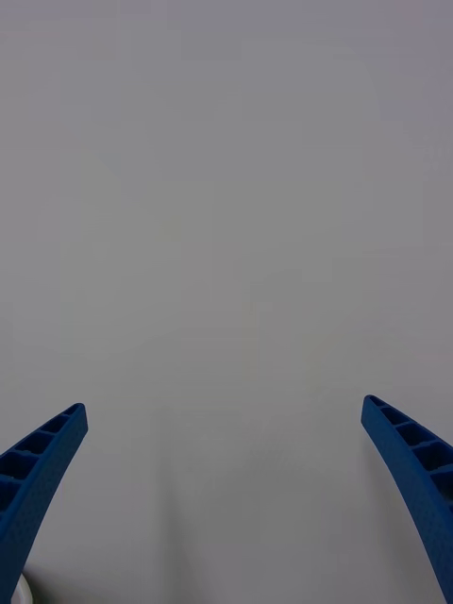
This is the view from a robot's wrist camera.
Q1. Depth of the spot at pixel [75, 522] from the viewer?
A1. 23.0 cm

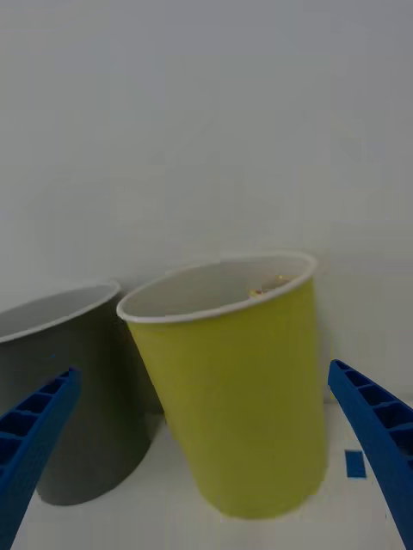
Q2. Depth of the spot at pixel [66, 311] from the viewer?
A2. 49.2 cm

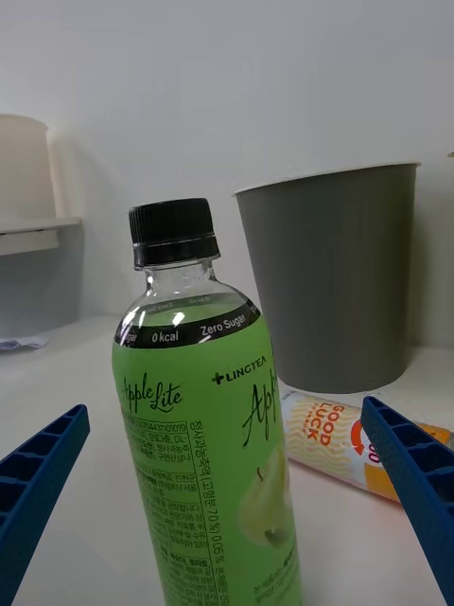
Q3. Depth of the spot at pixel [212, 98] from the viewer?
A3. 59.8 cm

